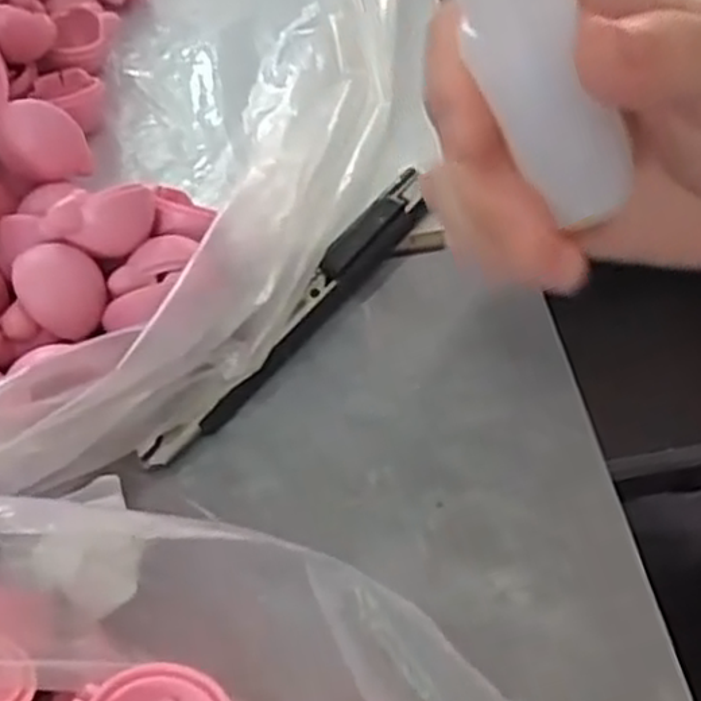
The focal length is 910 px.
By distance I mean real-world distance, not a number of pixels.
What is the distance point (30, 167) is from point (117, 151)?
5.0 cm

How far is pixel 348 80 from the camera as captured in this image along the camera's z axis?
13.03 inches

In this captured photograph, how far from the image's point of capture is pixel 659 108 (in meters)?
0.201

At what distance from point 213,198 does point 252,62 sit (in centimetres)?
7.8

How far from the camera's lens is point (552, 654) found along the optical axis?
0.221m

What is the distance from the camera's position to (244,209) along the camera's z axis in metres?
0.272

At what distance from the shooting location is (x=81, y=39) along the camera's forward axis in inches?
13.56

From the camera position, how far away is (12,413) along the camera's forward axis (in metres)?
0.210

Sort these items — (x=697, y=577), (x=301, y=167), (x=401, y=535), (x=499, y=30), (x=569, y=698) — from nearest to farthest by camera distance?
(x=499, y=30) < (x=569, y=698) < (x=401, y=535) < (x=301, y=167) < (x=697, y=577)

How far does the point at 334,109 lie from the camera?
0.318m

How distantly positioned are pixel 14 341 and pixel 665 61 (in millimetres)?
175

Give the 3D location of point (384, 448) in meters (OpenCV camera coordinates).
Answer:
(0.009, 0.027, 0.255)

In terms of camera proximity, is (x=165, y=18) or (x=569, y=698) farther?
(x=165, y=18)

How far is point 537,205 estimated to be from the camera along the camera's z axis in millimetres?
200

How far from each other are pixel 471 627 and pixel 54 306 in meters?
0.141

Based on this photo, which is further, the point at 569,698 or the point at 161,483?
the point at 161,483

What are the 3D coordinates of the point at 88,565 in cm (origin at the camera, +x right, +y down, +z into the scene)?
(-5.9, 4.9, 20.0)

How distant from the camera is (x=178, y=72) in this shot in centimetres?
35.8

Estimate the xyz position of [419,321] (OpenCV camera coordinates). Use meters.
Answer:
(0.021, -0.009, 0.293)

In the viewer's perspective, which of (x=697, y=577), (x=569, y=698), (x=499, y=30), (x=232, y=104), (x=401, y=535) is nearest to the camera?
(x=499, y=30)

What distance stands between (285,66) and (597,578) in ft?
0.706

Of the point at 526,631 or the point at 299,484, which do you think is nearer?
the point at 526,631

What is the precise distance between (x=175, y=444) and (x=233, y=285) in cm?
4.9
